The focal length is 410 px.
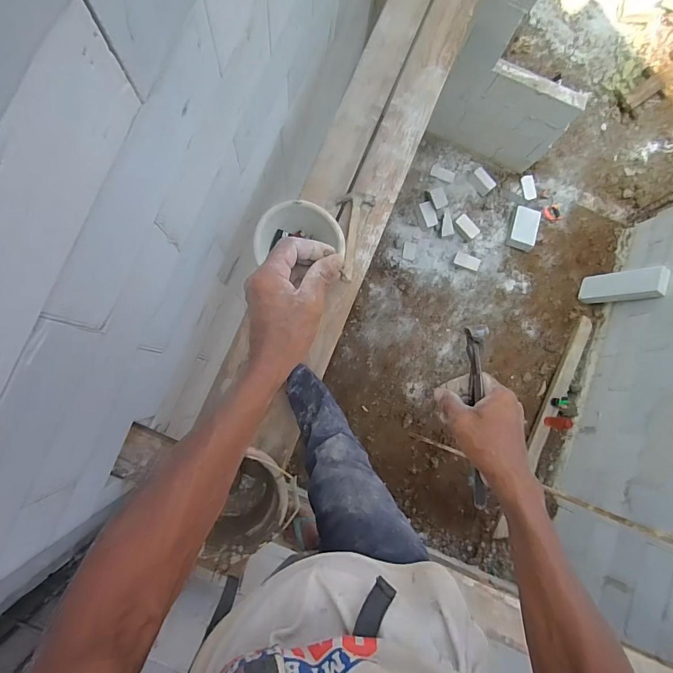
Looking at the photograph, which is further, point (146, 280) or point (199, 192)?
point (199, 192)

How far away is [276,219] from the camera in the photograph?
1.203 meters

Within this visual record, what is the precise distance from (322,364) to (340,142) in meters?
0.772

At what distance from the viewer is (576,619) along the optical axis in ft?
1.161

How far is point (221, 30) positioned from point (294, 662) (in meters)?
1.013

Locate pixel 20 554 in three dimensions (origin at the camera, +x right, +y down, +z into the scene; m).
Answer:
(-0.625, 0.431, 0.805)

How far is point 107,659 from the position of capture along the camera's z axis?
10.53 inches

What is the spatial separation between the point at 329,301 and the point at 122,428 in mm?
702

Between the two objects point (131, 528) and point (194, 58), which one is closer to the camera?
point (131, 528)

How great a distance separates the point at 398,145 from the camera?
1.426 meters

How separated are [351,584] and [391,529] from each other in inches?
7.76

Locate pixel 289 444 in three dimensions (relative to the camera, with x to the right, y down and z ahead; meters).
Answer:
(-0.145, 0.333, 1.257)

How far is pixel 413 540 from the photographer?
0.575 metres

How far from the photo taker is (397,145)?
142.6 centimetres

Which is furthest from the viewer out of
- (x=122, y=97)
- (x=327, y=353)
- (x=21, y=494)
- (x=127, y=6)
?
(x=327, y=353)

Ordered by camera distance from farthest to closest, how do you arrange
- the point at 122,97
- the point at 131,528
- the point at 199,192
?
the point at 199,192, the point at 122,97, the point at 131,528

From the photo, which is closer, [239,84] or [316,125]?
[239,84]

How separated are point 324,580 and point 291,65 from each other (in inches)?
59.58

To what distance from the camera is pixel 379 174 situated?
1.395 metres

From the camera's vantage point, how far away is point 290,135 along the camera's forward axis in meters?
1.735

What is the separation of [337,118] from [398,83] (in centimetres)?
25.9

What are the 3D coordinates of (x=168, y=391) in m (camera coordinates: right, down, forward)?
(-0.556, 0.182, 1.345)

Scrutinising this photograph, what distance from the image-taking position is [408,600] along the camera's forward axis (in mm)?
435
